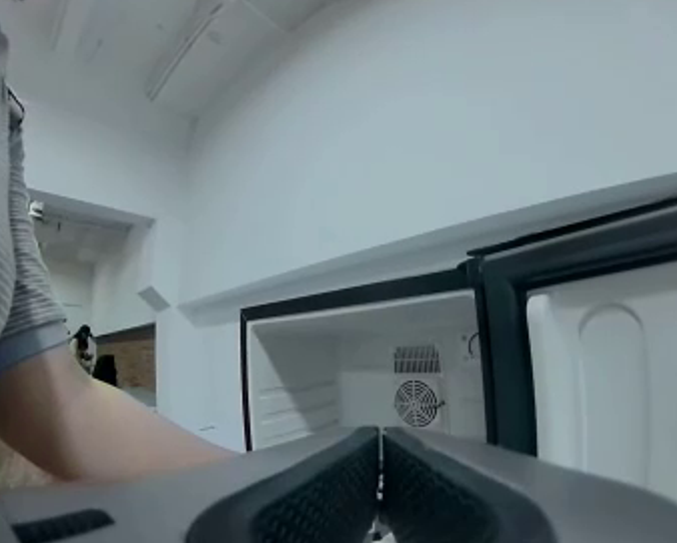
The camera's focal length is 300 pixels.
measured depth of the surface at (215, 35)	181 cm
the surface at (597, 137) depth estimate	63 cm
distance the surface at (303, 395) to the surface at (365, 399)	12 cm
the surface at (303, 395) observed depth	54 cm
